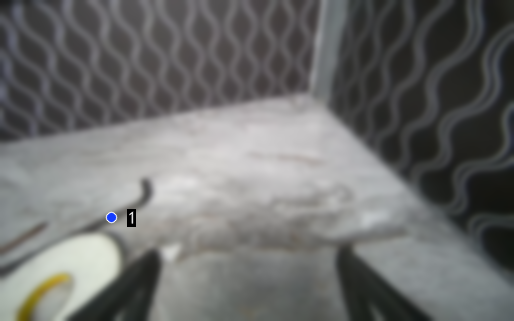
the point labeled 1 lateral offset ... left by 16.6 cm
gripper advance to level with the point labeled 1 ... 10.6 cm
